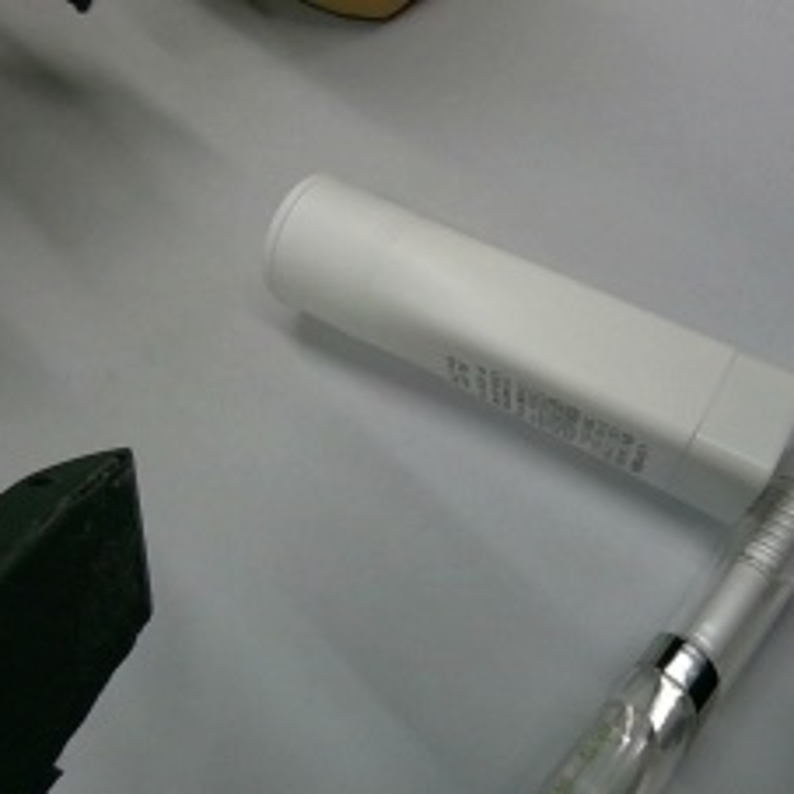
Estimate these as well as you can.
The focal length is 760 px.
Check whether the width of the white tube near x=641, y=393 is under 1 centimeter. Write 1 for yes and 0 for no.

0

